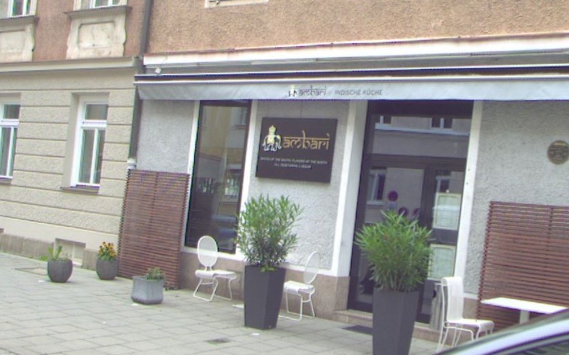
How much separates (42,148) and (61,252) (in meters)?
3.84

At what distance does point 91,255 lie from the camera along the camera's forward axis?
1278 cm

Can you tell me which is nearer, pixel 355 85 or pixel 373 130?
pixel 355 85

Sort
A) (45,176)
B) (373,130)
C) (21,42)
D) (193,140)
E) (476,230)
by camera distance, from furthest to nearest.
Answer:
(21,42), (45,176), (193,140), (373,130), (476,230)

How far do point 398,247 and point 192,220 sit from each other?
16.2 feet

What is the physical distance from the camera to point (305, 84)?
10.2m

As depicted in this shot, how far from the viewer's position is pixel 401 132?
1258 cm

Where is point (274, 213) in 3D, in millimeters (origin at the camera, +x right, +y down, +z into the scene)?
(-128, 444, 8661)

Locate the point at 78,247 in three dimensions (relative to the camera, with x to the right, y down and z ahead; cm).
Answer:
(-392, 131, 1327)

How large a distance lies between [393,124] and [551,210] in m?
4.41

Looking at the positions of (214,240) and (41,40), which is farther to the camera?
(41,40)

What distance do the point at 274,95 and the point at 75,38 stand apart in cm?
532

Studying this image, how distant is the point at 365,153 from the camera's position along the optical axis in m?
10.2

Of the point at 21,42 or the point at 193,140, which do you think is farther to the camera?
the point at 21,42

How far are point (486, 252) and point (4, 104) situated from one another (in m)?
11.3

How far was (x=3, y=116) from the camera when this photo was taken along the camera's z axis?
608 inches

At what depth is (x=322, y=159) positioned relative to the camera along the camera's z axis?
10.1 m

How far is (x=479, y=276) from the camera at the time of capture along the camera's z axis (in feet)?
28.4

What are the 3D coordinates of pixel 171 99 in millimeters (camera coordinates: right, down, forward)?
(-1895, -1254, 11875)

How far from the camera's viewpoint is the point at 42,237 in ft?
45.2

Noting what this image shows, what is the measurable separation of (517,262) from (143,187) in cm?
648

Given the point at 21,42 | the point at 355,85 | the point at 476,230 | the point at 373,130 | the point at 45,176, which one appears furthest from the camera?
the point at 21,42

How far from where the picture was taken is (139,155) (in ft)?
40.9
